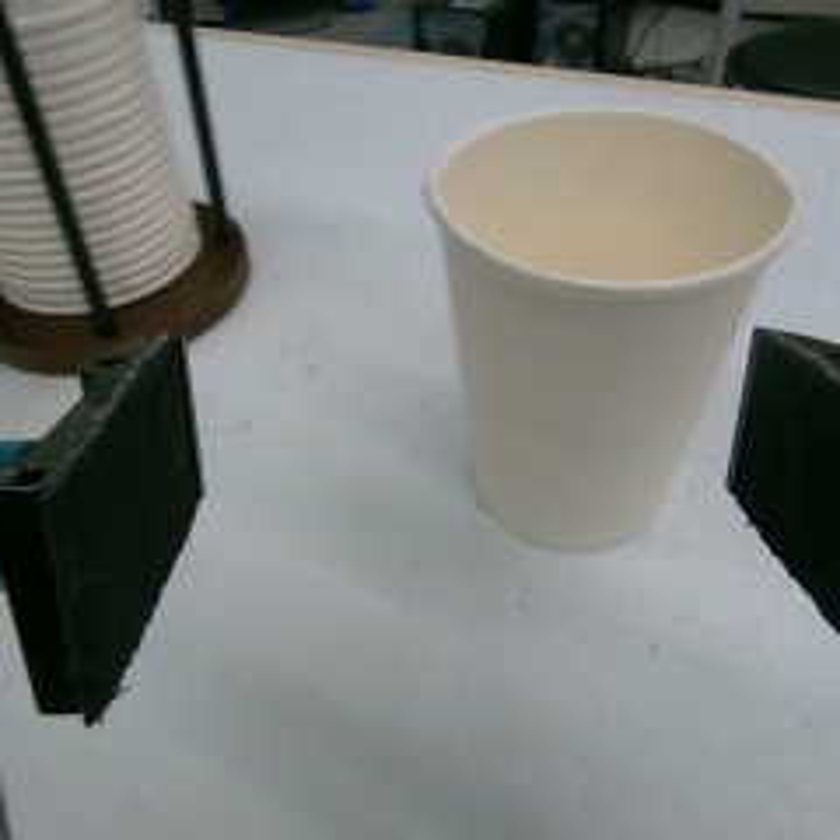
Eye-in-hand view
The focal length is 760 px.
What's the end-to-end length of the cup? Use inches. Approx. 4.0 inches
